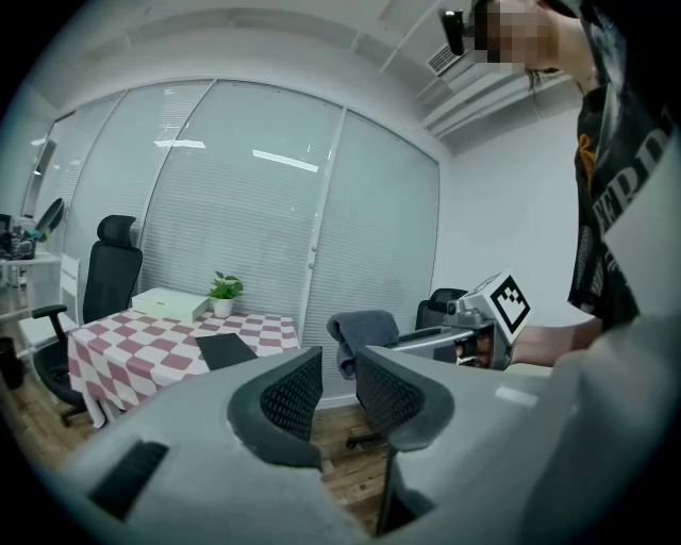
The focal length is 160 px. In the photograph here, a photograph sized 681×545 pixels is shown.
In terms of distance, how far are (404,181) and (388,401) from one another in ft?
4.967

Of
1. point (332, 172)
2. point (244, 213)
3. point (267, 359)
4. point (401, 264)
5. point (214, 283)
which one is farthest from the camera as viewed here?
point (401, 264)

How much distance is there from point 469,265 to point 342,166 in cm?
129.0

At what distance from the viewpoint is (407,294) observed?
4.150ft

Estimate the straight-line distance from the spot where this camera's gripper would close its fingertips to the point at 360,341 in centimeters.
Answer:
5.1

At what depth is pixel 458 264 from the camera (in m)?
1.224

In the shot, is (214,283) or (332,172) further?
(332,172)

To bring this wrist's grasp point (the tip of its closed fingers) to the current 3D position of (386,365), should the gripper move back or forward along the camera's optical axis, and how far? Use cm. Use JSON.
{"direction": "back", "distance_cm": 3.2}

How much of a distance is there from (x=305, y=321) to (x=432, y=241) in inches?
50.22

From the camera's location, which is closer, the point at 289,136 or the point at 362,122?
the point at 289,136

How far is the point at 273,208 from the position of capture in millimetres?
881

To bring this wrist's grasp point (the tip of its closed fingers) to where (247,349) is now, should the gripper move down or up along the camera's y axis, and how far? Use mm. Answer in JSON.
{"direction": "down", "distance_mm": 208}

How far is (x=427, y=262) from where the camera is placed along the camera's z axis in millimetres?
1333

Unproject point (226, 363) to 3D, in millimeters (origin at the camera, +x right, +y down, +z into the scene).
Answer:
(-318, 258, 353)

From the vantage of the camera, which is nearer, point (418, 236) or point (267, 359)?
point (267, 359)

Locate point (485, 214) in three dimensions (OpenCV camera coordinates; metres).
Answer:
(1.303, -0.507, 1.111)

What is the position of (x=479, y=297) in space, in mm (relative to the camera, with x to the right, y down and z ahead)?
(161, 31, 151)

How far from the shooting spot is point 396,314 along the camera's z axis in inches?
48.77

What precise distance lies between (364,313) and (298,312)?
86.1 cm

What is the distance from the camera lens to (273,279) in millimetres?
902

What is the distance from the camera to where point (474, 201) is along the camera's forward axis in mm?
1212

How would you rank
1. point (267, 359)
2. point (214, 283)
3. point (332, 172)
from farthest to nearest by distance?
point (332, 172)
point (214, 283)
point (267, 359)

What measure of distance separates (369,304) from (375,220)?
615 mm

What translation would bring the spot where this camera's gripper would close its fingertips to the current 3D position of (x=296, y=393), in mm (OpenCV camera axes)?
(-32, 14, -36)

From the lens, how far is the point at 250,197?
827mm

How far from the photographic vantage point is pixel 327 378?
1055 millimetres

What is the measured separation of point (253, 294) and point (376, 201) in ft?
3.413
